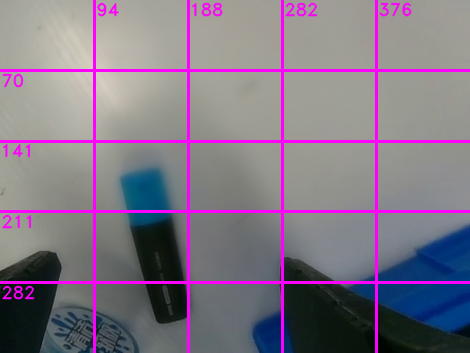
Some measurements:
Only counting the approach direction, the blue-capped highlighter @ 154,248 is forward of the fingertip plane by 3 inches.
